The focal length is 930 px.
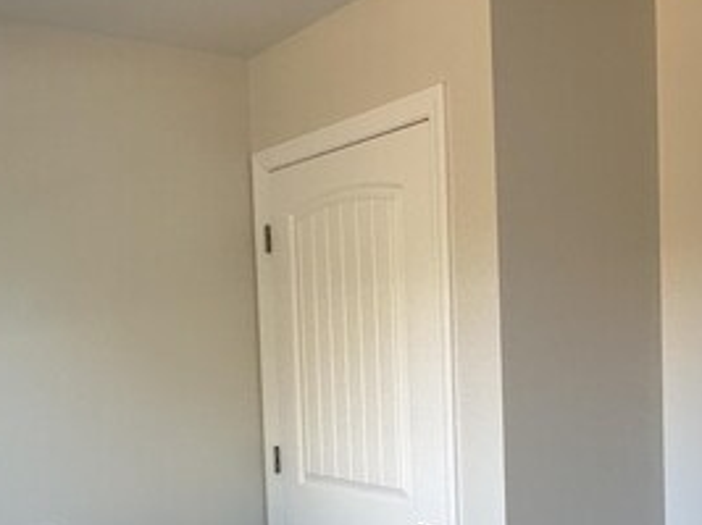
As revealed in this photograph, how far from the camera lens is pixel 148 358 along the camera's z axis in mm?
2772

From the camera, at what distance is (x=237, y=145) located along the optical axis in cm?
304

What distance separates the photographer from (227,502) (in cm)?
290

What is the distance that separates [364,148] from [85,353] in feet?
3.23

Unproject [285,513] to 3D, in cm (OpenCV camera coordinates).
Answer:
(-21, 81, 290)

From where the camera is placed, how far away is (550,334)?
7.39 ft

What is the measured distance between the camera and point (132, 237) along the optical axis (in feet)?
9.13

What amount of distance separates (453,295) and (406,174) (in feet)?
1.18

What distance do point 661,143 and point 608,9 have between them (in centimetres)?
37

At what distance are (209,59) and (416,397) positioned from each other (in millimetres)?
1307

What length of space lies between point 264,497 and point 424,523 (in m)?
0.80

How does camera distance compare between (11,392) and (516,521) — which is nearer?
(516,521)

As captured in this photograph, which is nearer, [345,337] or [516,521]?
[516,521]

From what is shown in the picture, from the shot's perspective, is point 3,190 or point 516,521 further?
point 3,190

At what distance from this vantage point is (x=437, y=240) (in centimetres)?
232

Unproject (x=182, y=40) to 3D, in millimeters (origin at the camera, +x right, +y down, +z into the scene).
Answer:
(-504, -651, 2881)

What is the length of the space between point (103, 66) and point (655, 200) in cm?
161

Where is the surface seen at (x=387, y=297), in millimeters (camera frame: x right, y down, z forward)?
(98, 102, 2498)

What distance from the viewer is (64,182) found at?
2.68 meters

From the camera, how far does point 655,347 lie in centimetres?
250

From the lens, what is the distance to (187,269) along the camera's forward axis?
288cm
